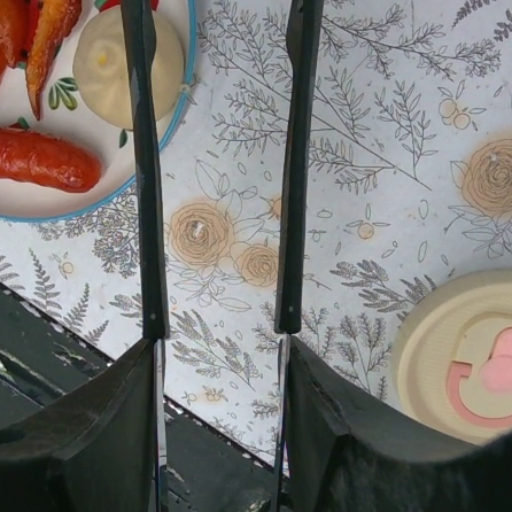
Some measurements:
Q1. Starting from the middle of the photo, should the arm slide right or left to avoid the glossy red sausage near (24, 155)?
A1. right

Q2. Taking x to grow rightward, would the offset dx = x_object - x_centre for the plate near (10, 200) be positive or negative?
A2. negative

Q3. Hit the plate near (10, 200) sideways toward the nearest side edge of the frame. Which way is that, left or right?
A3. left

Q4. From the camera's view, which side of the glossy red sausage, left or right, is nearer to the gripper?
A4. right

